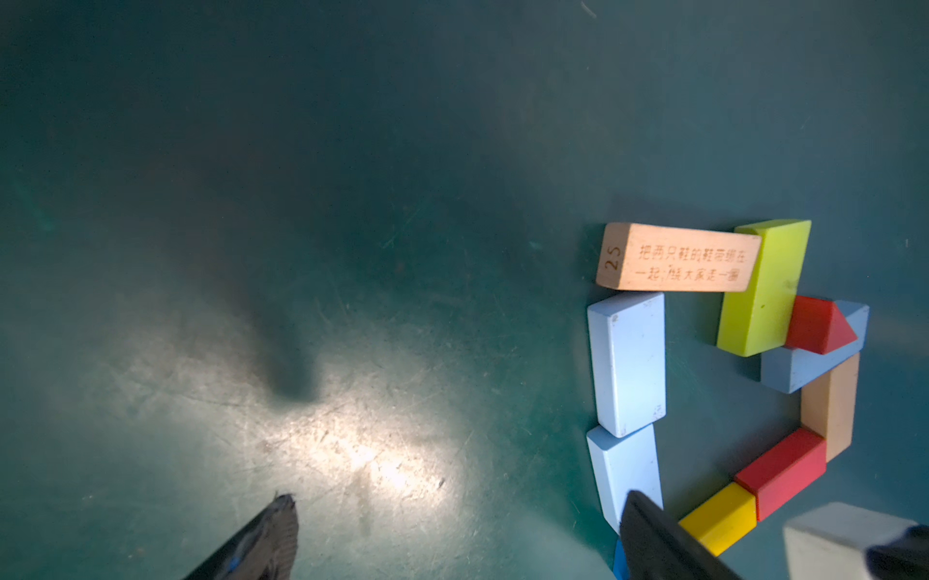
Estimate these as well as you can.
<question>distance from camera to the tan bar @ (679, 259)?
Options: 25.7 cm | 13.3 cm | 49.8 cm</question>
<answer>13.3 cm</answer>
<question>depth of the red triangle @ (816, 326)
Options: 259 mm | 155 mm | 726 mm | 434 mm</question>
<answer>155 mm</answer>
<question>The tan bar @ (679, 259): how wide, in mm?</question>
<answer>25 mm</answer>
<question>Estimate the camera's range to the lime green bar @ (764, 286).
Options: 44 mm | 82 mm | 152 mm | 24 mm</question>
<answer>152 mm</answer>
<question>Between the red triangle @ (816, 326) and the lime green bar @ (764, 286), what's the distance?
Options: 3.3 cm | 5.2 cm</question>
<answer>3.3 cm</answer>
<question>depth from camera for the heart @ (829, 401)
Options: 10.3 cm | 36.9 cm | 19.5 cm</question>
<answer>19.5 cm</answer>
